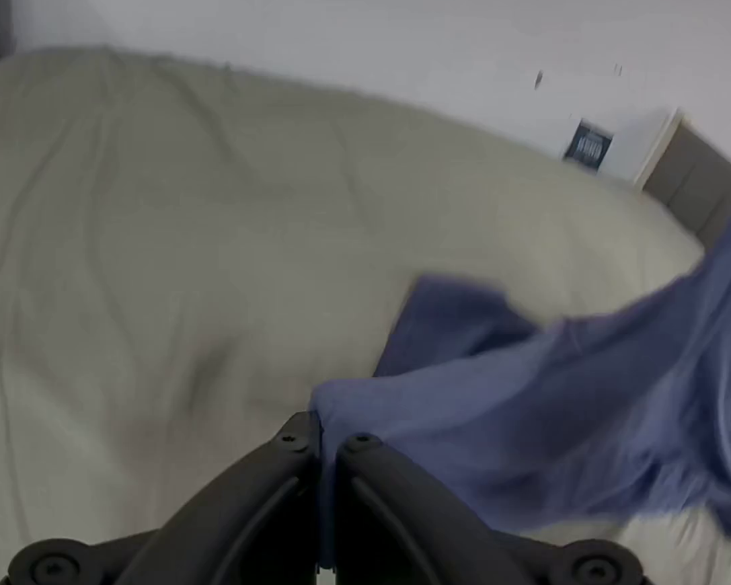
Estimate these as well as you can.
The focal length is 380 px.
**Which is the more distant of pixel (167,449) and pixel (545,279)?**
pixel (545,279)

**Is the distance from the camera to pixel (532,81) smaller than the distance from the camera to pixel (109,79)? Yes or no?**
No.

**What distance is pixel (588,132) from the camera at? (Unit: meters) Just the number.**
1.084

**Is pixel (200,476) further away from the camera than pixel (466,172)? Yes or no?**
No.

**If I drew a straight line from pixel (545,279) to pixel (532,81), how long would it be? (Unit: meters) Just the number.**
0.771

